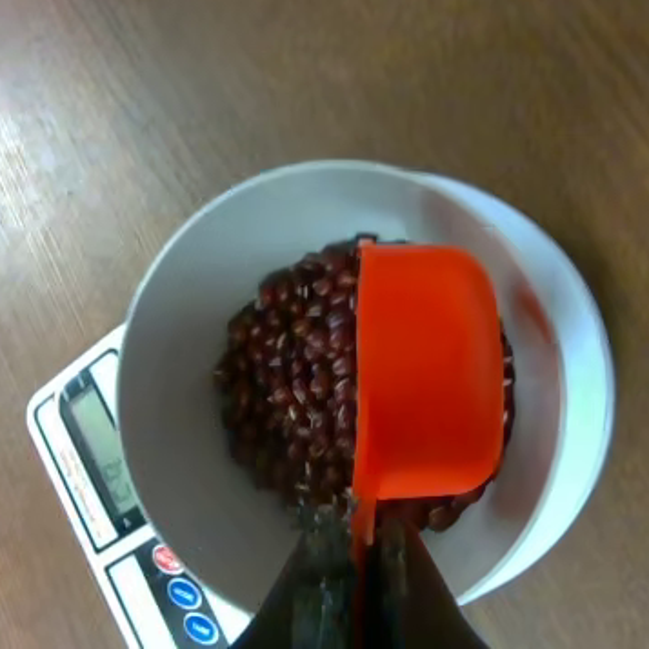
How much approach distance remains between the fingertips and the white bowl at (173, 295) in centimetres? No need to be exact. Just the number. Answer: 9
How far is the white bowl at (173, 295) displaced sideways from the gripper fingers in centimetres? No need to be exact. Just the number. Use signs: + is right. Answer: -6
